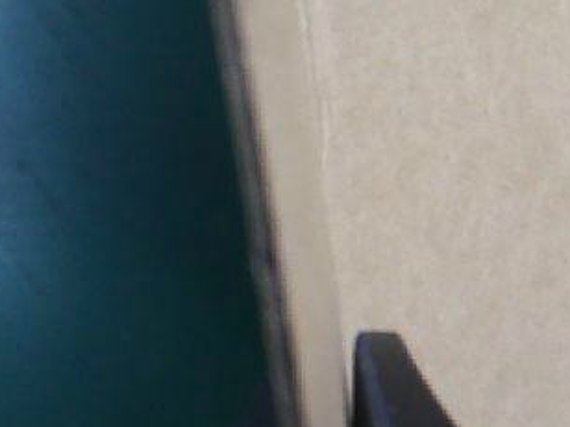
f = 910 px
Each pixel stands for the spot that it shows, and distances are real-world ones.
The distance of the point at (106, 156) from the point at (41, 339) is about 5.3 centimetres.
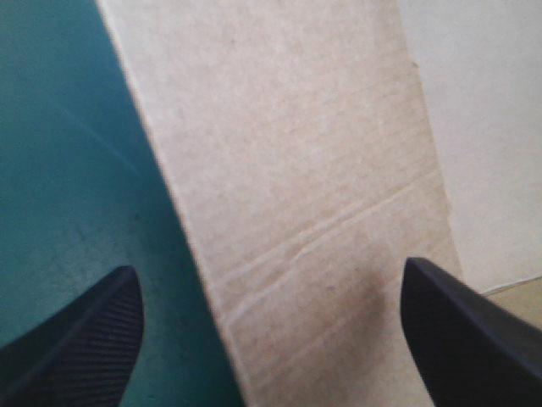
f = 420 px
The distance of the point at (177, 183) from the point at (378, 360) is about 8.3 centimetres.
